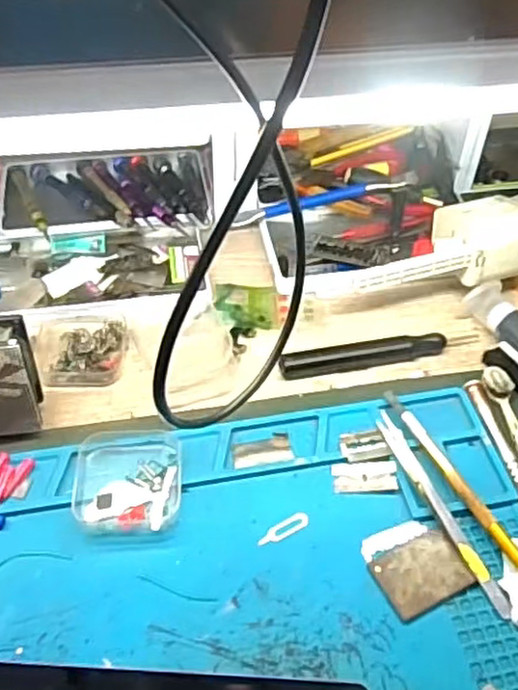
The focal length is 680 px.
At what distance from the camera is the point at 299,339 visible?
0.51 metres

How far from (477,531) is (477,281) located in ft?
0.63

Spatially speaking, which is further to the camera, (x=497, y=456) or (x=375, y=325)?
(x=375, y=325)

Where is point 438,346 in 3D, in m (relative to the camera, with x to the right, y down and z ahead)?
(0.130, 0.000, 0.498)

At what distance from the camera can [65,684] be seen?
337mm

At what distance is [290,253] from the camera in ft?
1.87

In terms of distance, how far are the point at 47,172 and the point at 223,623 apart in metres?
0.44

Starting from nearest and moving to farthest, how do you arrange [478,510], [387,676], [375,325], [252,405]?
1. [387,676]
2. [478,510]
3. [252,405]
4. [375,325]

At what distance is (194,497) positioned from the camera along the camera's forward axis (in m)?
0.42

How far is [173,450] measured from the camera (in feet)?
1.42

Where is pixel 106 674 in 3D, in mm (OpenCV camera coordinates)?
(-75, 160, 340)

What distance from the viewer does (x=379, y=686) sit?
0.35 metres

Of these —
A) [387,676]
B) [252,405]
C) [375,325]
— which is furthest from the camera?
[375,325]

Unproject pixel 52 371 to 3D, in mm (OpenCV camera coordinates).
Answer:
(-147, 18, 483)

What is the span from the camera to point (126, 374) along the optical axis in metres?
0.48

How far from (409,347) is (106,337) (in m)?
0.22

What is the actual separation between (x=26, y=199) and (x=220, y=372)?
0.26 metres

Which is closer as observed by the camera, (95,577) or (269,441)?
(95,577)

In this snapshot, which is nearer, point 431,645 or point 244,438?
point 431,645

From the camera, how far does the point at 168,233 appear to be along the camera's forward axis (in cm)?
58.5

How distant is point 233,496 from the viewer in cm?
42.0

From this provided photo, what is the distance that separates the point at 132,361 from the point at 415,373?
0.665ft

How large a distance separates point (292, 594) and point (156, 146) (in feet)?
1.47
